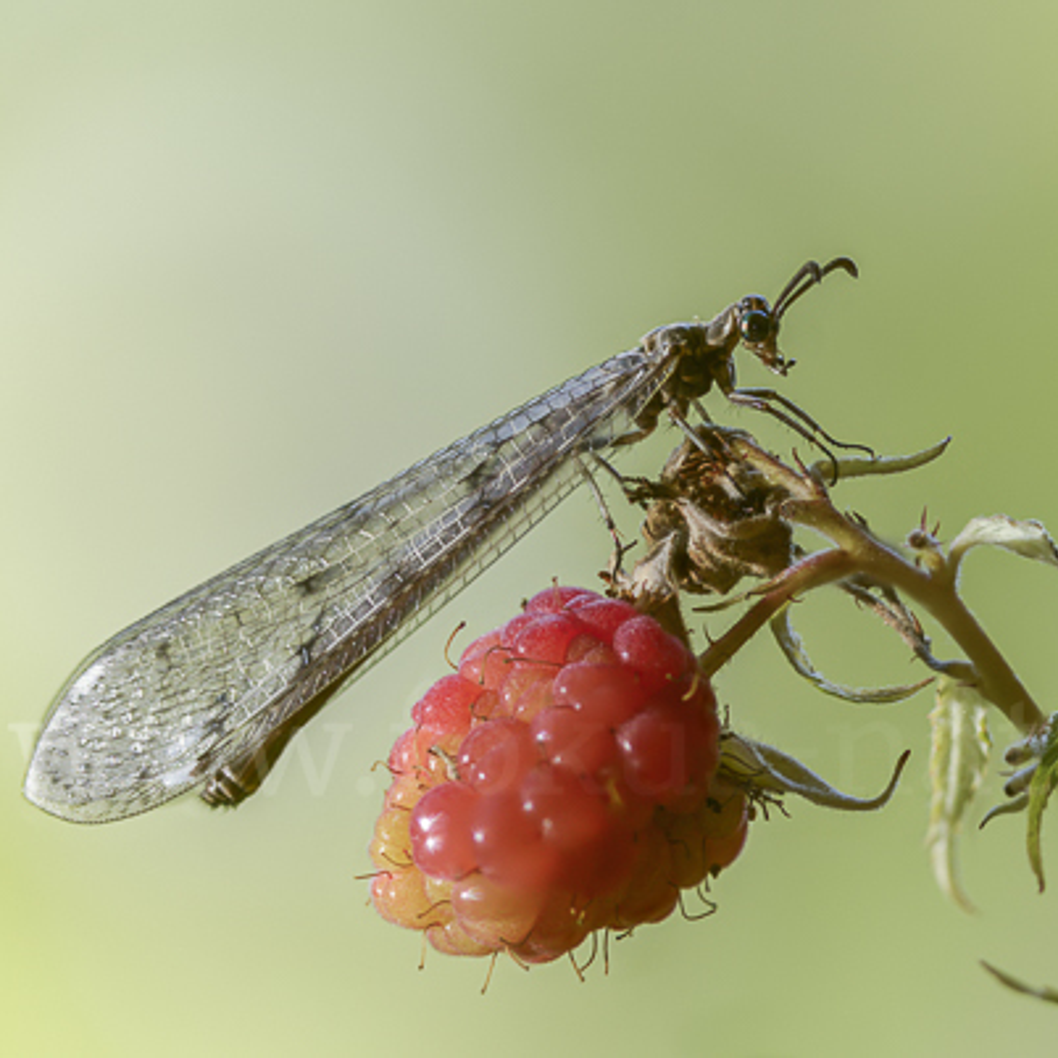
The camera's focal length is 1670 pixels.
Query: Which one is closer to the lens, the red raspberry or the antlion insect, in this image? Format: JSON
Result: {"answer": "red raspberry"}
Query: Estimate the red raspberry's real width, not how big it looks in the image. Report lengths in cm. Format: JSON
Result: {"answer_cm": 1.4}
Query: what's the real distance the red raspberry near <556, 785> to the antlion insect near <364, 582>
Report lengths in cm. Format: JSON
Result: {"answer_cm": 2.6}
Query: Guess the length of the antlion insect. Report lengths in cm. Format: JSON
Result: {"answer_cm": 4.8}
